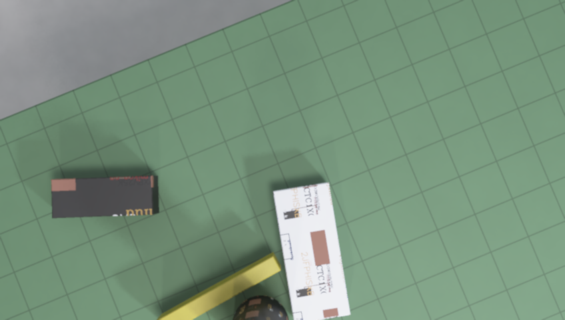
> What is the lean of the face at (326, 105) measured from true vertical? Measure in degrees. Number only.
90
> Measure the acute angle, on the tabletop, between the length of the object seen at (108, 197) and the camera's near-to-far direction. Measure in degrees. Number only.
88
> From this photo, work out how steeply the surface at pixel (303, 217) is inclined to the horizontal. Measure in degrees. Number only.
0
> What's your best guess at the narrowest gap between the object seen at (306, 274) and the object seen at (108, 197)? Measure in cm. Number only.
11.0
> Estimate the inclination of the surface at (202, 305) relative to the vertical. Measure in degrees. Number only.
90
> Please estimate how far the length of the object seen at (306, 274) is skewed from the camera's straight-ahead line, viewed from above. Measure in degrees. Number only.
9
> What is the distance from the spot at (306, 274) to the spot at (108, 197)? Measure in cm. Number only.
19.4
